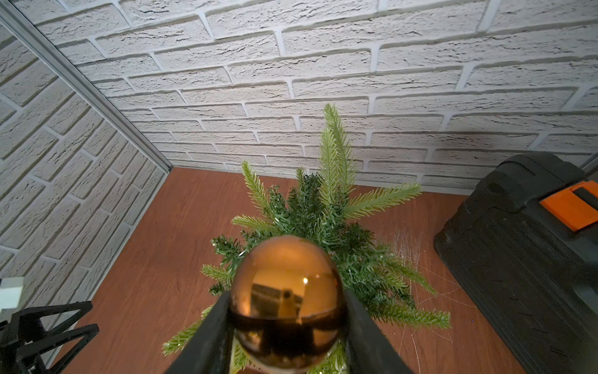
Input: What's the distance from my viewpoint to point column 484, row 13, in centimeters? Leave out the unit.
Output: 27.0
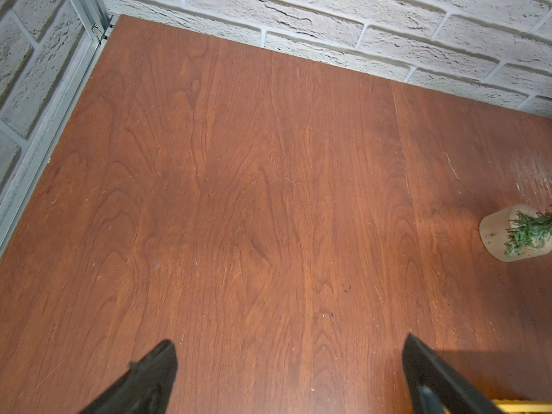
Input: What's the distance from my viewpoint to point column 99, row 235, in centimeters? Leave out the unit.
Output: 28.8
